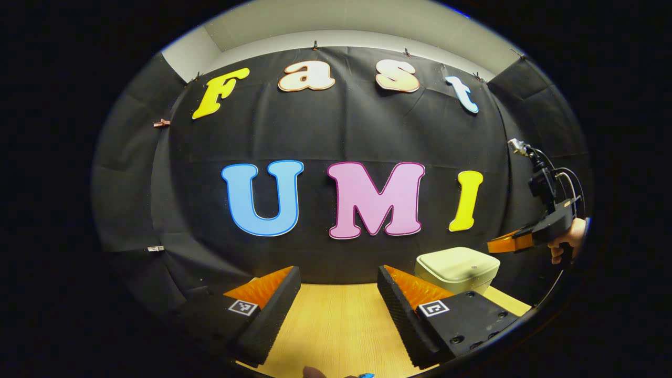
What is the distance between the camera and the point at (x=224, y=198) (cm)?
Answer:
Approximately 57 centimeters.
what is distance of the point at (x=293, y=171) to the camera
I need it in cm.
Answer:
Roughly 57 centimeters from the viewpoint.
How far into the scene is the point at (x=219, y=106), counting from the camera (cm)?
Answer:
It's roughly 57 centimeters from the lens.
How long would a straight line from the point at (x=293, y=171) to the point at (x=379, y=221) be (cm)?
Answer:
It's about 36 centimeters.
The point at (x=268, y=127) and the point at (x=412, y=140): distance (cm)?
Answer:
Straight line: 56 centimeters.
